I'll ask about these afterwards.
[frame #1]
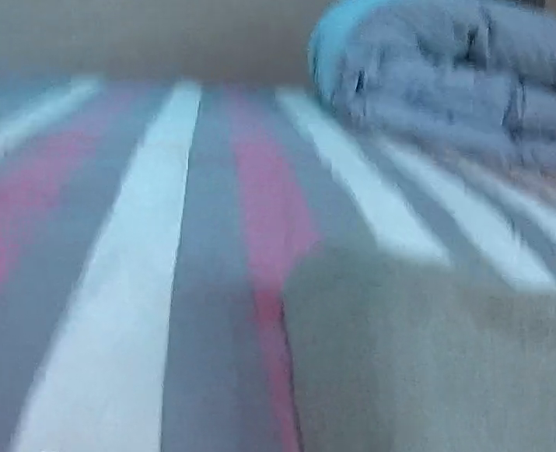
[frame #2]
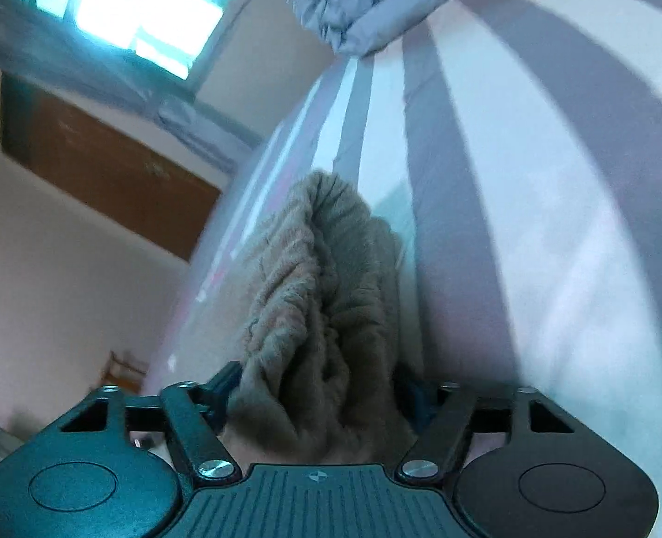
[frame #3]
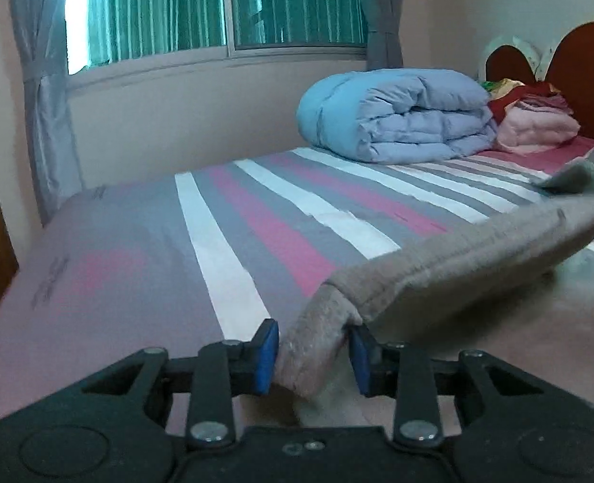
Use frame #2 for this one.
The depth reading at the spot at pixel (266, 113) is 153.3 centimeters.
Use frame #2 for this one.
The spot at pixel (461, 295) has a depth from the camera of 13.8 centimeters.
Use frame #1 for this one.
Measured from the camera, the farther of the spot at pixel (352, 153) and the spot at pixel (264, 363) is the spot at pixel (352, 153).
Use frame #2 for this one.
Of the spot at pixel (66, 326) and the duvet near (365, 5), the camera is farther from the spot at pixel (66, 326).
